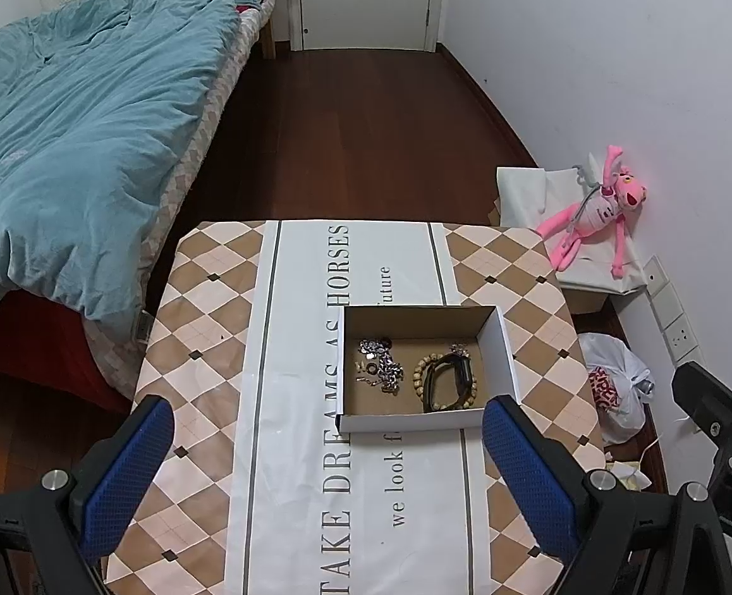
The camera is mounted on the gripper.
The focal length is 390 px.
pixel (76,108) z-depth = 0.60 meters
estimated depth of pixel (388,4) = 1.87 meters
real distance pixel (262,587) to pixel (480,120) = 1.89 meters
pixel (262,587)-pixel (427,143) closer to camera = Pixel (262,587)
